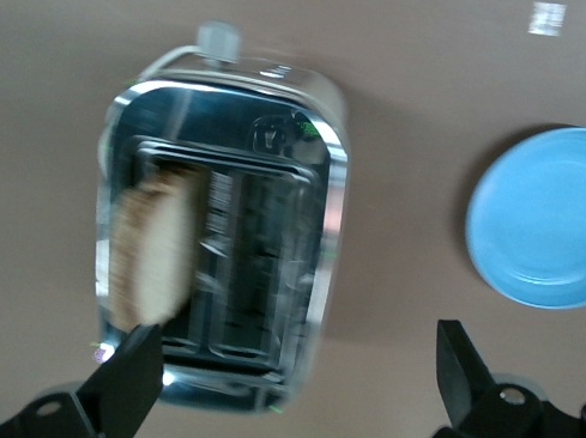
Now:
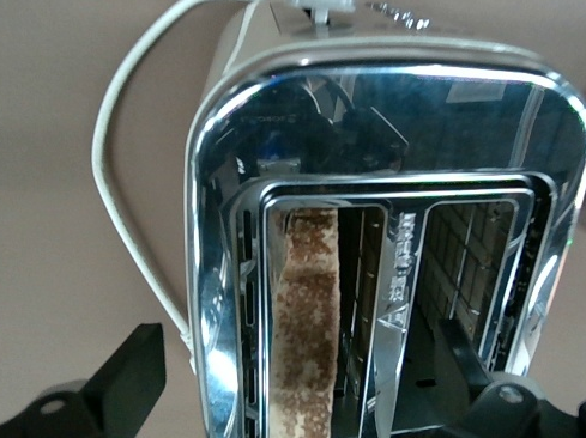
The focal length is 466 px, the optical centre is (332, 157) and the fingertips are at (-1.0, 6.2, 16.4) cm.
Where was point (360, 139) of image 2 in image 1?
[193, 123]
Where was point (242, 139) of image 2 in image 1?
[133, 113]
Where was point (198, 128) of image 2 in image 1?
[114, 104]
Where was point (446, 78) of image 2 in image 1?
[243, 97]
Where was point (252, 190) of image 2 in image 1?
[133, 142]
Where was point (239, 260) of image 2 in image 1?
[123, 180]
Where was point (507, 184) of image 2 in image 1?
[282, 168]
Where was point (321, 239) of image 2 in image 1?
[166, 178]
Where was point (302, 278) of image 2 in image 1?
[146, 191]
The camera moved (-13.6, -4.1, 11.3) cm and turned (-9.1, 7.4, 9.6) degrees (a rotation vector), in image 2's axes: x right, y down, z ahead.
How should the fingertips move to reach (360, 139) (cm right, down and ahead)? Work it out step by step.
Same point in image 1: (193, 123)
Lens distortion: small
With the camera's turn undone = (193, 123) rotated by (9.1, -7.4, -9.6) degrees = (110, 75)
Disparity in x = 110 − 360 = -250 px
Pixels from centre = 110 − 332 = -222 px
Depth = (focal length × move right − pixels from centre × move ahead) / disparity = (466 × (-13.6) − (-222) × 11.3) / (-250) = (-6337.6 − (-2508.6)) / (-250) = -3829 / (-250) = 15.3 cm
Right of the camera = (x − centre x) × depth / focal length = (360 − 332) × 15.3 / 466 = 0.9 cm
Down from the camera = (y − centre y) × depth / focal length = (139 − 157) × 15.3 / 466 = -0.6 cm
Offset = (right, down, depth) − fingertips = (0.9, -0.6, 15.3) − (-1.0, 6.2, 16.4) = (1.9, -6.8, -1.1) cm
Between the fingers? no
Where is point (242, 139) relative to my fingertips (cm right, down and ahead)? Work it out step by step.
Same point in image 1: (133, 113)
Lens distortion: small
With the camera's turn undone = (133, 113) rotated by (9.1, -7.4, -9.6) degrees = (40, 74)
Disparity in x = 40 − 242 = -202 px
Pixels from centre = 40 − 332 = -292 px
Depth = (focal length × move right − pixels from centre × move ahead) / disparity = (466 × (-13.6) − (-292) × 11.3) / (-202) = (-6337.6 − (-3299.6)) / (-202) = -3038 / (-202) = 15.0 cm
Right of the camera = (x − centre x) × depth / focal length = (242 − 332) × 15.0 / 466 = -2.9 cm
Down from the camera = (y − centre y) × depth / focal length = (139 − 157) × 15.0 / 466 = -0.6 cm
Offset = (right, down, depth) − fingertips = (-2.9, -0.6, 15.0) − (-1.0, 6.2, 16.4) = (-1.9, -6.8, -1.4) cm
Between the fingers? no
